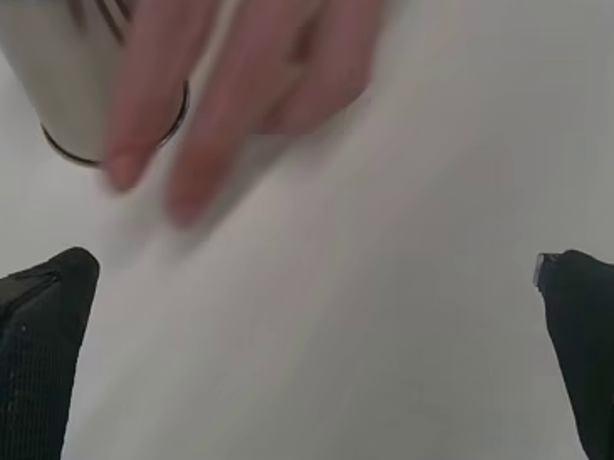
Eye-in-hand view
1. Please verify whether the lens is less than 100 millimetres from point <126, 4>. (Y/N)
N
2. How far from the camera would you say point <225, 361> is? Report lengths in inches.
7.7
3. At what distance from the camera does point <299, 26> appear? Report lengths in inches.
7.5
